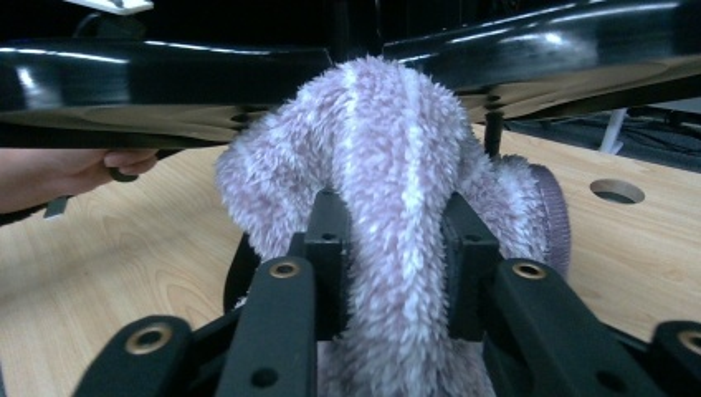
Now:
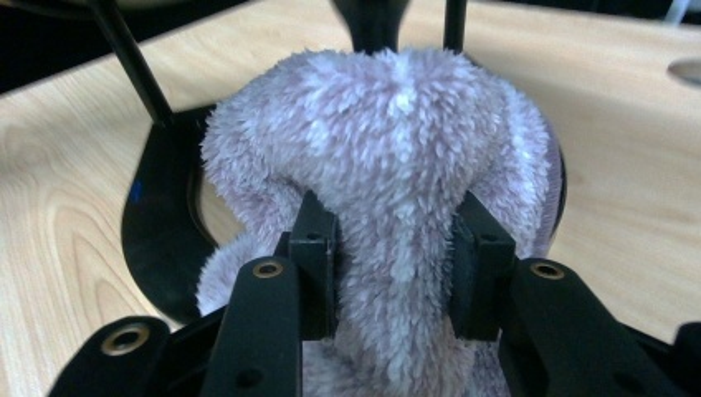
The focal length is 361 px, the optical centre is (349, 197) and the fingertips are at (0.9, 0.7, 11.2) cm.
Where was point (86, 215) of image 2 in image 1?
[192, 292]
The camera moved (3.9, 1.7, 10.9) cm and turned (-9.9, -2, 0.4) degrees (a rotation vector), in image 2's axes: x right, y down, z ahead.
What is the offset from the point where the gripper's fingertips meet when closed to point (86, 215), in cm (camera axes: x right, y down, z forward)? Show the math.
Same point in image 1: (192, 292)
Lens distortion: small
Corrected for the turn = (192, 292) rotated by (9.9, 2, -0.4) degrees = (212, 228)
Disparity in x = 212 − 86 = 126 px
Pixels from centre = 212 − 349 = -137 px
Depth = (focal length × move right − pixels from centre × move ahead) ÷ disparity = (361 × 3.9 − (-137) × 10.9) ÷ 126 = (1407.9 − (-1493.3)) ÷ 126 = 2901.2 ÷ 126 = 23.0 cm
Right of the camera ≈ -17.0 cm
Down from the camera ≈ 1.2 cm
From the fingertips = (right, down, depth) − fingertips = (-17.0, 1.2, 23.0) − (0.9, 0.7, 11.2) = (-17.9, 0.5, 11.8) cm
Would the fingertips close on that exact spot? no
